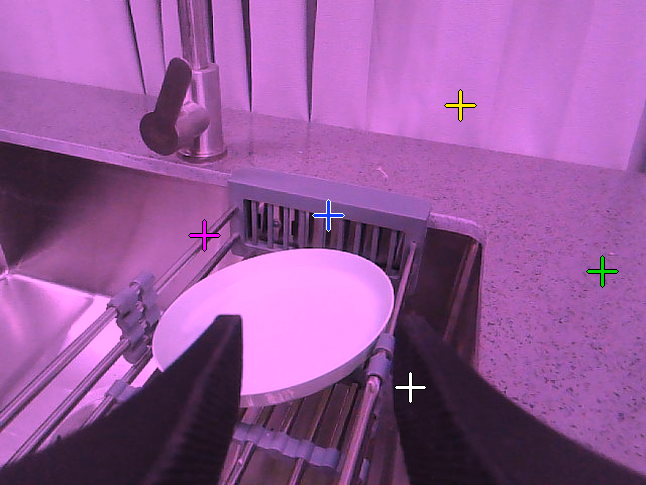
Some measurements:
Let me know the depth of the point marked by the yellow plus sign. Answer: 56.9 centimetres
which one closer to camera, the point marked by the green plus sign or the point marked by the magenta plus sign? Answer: the point marked by the green plus sign
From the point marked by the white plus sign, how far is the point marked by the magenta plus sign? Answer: 35.8 centimetres
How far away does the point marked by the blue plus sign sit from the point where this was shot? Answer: 46.1 centimetres
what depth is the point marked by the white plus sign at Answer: 10.3 centimetres
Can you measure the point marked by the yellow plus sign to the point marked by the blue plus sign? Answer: 22.2 centimetres
